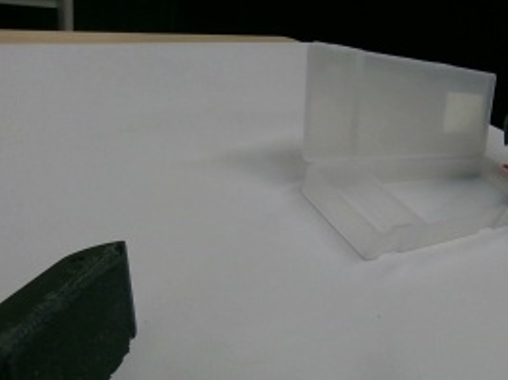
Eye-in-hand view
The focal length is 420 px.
the lid depth from viewpoint: 315 mm.
breadth of the lid: 72 mm.
